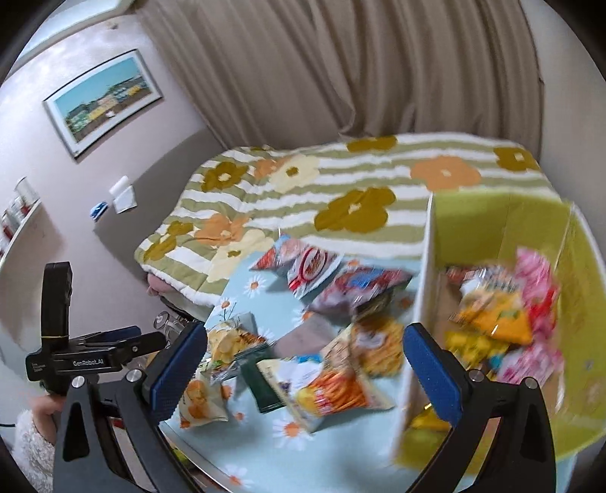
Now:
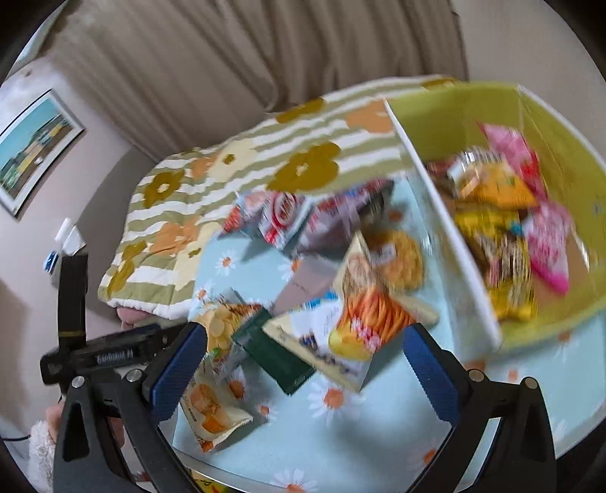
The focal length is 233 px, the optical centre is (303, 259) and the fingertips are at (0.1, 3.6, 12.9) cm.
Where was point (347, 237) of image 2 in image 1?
[350, 315]
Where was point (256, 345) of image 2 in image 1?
[250, 370]
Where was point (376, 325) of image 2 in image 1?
[333, 399]
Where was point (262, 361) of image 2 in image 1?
[250, 383]
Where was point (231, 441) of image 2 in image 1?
[205, 429]
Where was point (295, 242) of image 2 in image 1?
[312, 297]
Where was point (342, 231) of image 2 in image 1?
[346, 310]
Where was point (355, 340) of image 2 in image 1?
[313, 403]
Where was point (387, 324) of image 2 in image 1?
[341, 401]
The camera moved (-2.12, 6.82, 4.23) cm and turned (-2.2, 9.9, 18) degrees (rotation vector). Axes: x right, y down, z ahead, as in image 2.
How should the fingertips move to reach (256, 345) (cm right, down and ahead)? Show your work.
Same point in image 1: (250, 370)
Lens distortion: too large to triangulate
Depth: about 24.5 cm
Right of the camera: about -5.2 cm
Down from the camera: about 9.6 cm
Offset = (right, down, depth) - fingertips = (-5.2, 9.6, 24.5) - (0.1, 3.6, 12.9) = (-5.3, 6.0, 11.6) cm
Would closing now pinch that exact spot? no
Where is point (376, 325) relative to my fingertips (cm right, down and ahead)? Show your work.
Same point in image 1: (333, 399)
Lens distortion: too large to triangulate
Depth: about 16.7 cm
Right of the camera: about 5.6 cm
Down from the camera: about 5.0 cm
Offset = (right, down, depth) - fingertips = (5.6, 5.0, 16.7) - (0.1, 3.6, 12.9) = (5.5, 1.4, 3.8) cm
Would closing now pinch that exact spot? no
